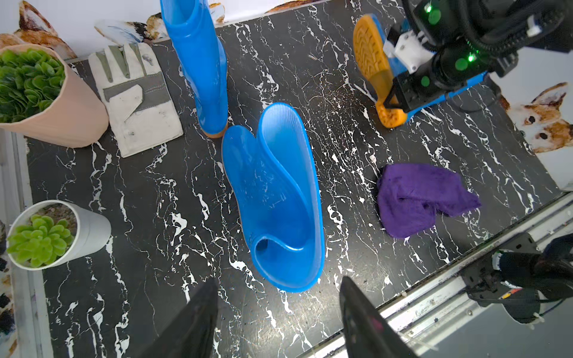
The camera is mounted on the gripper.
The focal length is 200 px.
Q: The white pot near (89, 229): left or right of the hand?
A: Left
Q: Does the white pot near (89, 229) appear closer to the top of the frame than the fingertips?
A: Yes
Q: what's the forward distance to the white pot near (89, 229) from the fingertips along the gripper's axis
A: 7.2 inches
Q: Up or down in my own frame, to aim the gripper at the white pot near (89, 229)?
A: Down
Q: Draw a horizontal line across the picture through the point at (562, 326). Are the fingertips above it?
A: Yes
